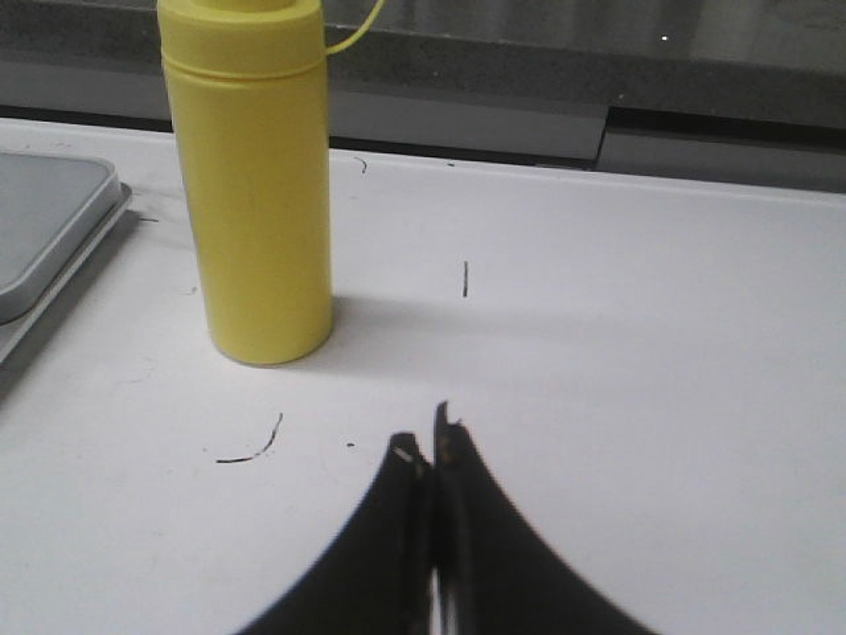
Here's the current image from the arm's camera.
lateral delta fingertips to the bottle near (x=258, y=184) 6.8 cm to the left, roughly.
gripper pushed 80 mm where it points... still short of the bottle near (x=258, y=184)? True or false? True
